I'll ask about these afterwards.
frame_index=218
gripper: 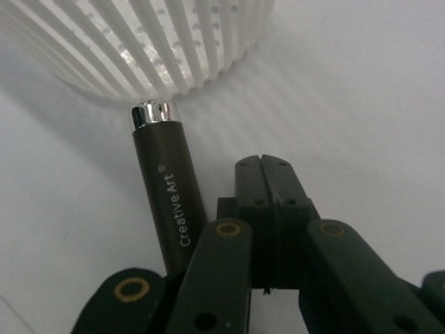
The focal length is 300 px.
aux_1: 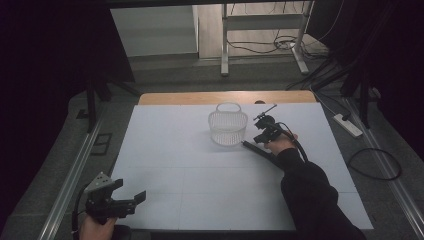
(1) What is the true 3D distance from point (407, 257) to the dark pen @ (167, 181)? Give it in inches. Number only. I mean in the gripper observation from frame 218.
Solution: 3.7
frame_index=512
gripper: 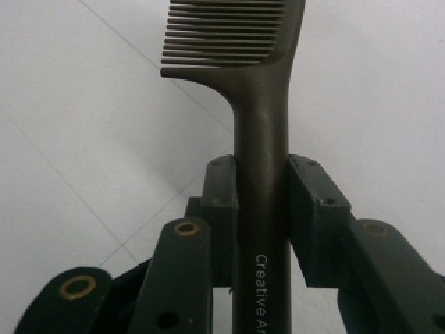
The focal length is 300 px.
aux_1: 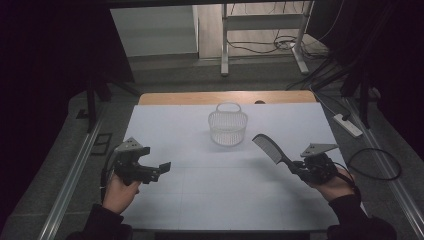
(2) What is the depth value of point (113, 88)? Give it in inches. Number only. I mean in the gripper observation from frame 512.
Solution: 8.1
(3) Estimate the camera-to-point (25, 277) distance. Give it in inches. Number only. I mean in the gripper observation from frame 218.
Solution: 5.0
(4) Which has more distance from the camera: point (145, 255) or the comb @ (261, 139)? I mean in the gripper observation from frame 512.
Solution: point (145, 255)
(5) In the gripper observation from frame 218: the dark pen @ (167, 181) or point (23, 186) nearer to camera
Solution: dark pen @ (167, 181)
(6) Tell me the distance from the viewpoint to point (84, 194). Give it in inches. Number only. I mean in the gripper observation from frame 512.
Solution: 7.0
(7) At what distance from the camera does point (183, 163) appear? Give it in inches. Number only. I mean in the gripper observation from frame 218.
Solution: 4.2
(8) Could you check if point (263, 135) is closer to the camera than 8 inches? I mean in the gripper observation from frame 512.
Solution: yes
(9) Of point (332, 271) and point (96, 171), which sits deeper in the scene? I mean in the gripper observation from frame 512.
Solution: point (96, 171)
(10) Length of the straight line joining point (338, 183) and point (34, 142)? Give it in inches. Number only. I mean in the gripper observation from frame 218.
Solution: 5.2
